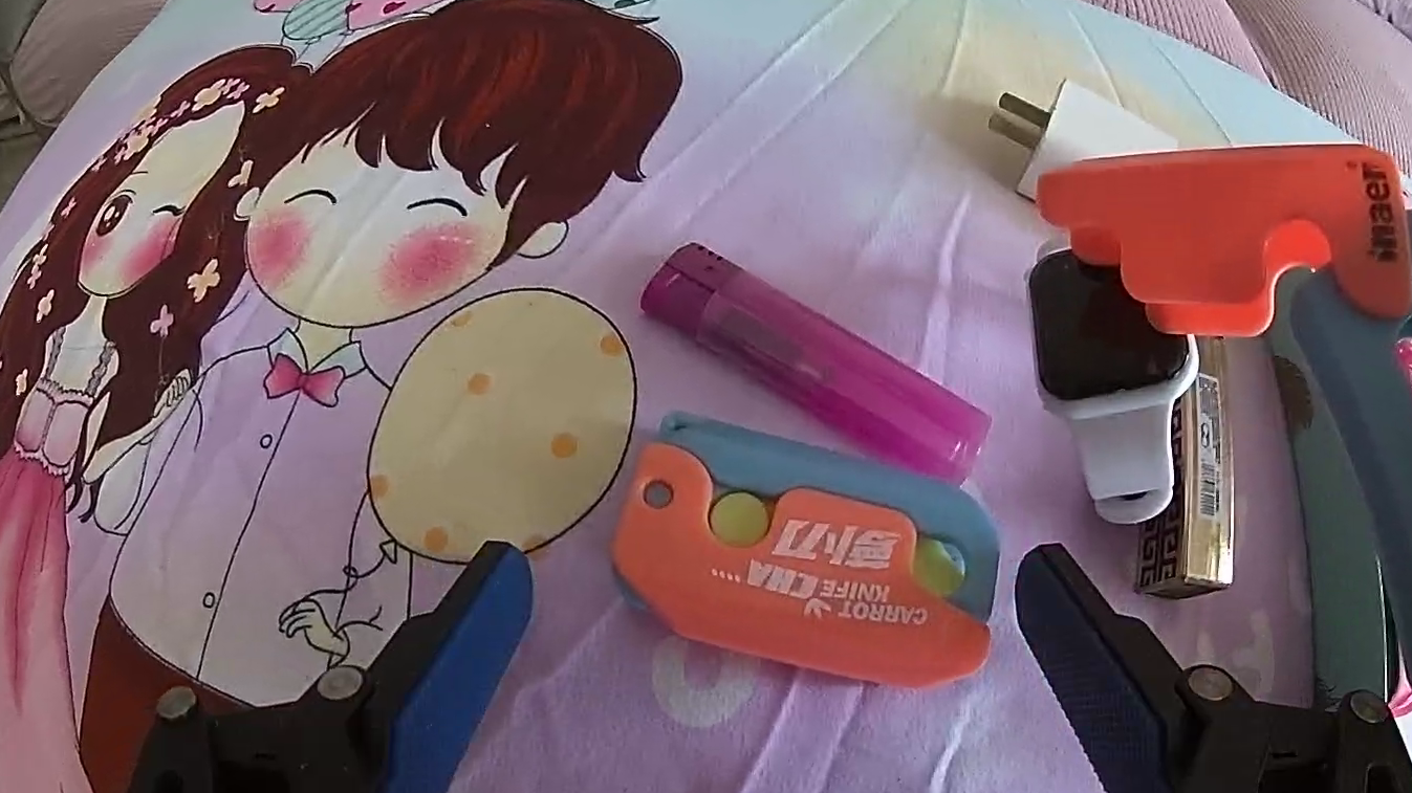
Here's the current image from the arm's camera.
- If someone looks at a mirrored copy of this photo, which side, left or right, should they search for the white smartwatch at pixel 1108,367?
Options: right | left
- left
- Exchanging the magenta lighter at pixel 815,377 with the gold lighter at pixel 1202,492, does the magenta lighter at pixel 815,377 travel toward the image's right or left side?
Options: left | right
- right
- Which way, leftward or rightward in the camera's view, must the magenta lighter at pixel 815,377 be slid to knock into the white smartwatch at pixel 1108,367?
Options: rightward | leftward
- rightward
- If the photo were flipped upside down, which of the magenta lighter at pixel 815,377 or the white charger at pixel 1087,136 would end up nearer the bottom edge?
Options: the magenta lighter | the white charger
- the white charger
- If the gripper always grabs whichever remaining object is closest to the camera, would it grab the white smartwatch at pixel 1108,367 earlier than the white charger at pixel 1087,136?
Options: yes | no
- yes
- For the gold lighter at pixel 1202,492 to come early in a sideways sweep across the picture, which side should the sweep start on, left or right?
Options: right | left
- right
